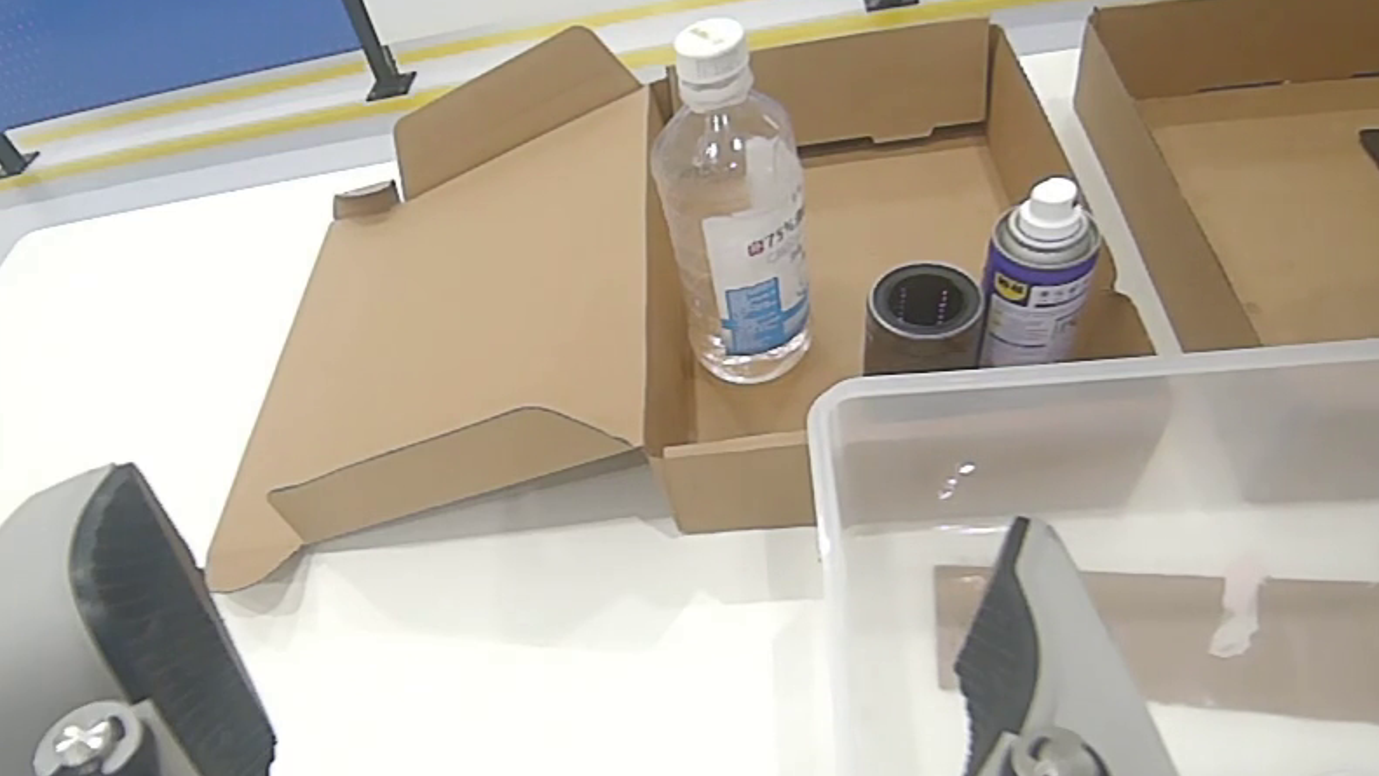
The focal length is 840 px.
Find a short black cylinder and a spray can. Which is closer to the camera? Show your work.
Short black cylinder: pixel (921, 323), depth ≈ 39.1 cm
Spray can: pixel (1045, 246), depth ≈ 34.1 cm
Comparison: 34.1 < 39.1
Closer: spray can
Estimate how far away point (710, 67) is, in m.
0.330
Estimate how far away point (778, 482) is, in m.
0.368
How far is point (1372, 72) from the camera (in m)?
0.490
